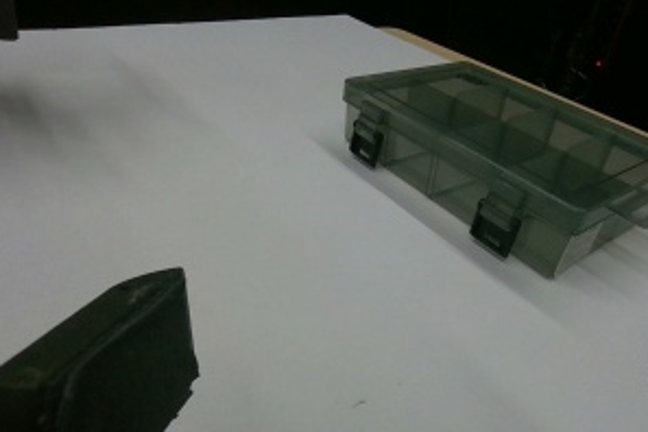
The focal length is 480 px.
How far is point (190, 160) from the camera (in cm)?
31.8
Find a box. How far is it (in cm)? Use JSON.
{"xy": [557, 206], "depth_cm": 23.5}
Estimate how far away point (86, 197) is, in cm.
27.1
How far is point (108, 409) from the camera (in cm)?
6.1
